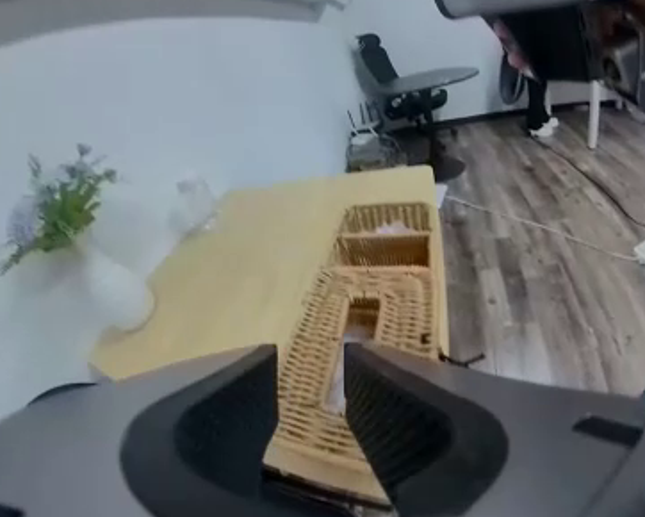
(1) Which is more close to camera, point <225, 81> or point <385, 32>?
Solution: point <225, 81>
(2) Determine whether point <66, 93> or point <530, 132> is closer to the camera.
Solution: point <66, 93>
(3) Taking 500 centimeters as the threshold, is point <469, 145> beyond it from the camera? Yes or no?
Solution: no
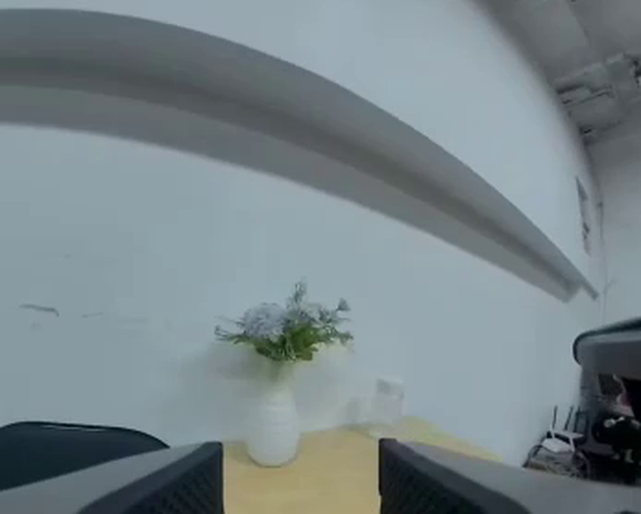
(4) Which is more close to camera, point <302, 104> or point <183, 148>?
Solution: point <183, 148>
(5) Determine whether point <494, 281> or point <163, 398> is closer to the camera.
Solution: point <163, 398>
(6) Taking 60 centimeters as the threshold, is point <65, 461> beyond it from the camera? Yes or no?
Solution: no
